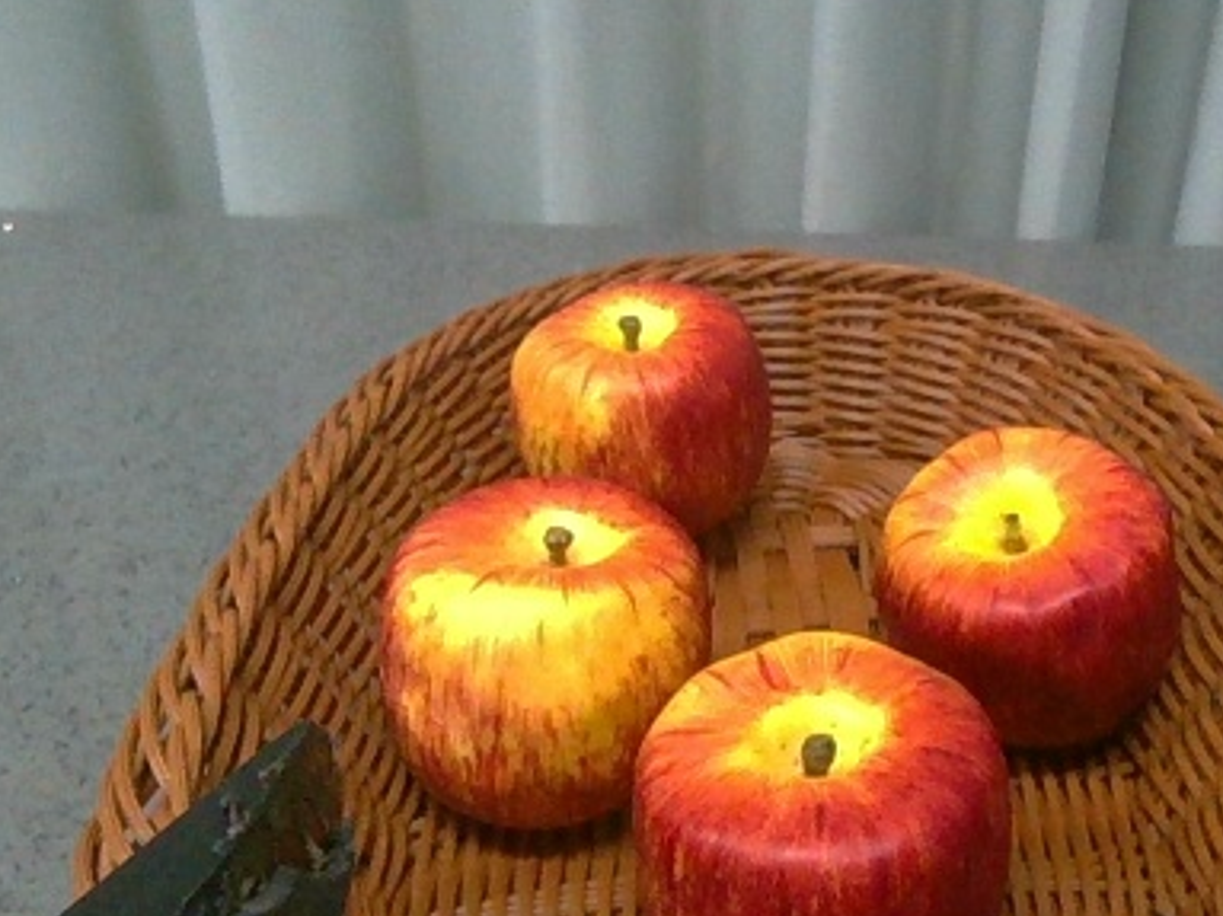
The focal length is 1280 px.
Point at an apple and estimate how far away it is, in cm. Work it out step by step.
Position in the image: (819, 802)
Endpoints: (640, 850), (1010, 850)
Size in pixels = 1010 - 640 = 370 px
Physical size ≈ 6.2 cm
Distance = focal length · physical size / size in pixels = 1280 · 6.2 / 370 = 21.4 cm
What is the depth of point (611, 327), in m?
0.344
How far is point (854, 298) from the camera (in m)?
0.411
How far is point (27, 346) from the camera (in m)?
0.522
